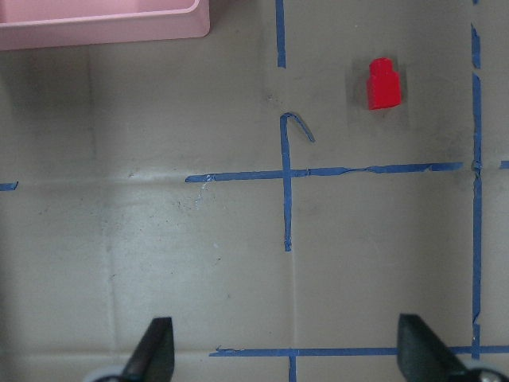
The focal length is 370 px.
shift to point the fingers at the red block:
137 mm to the right, 147 mm up
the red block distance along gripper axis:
291 mm
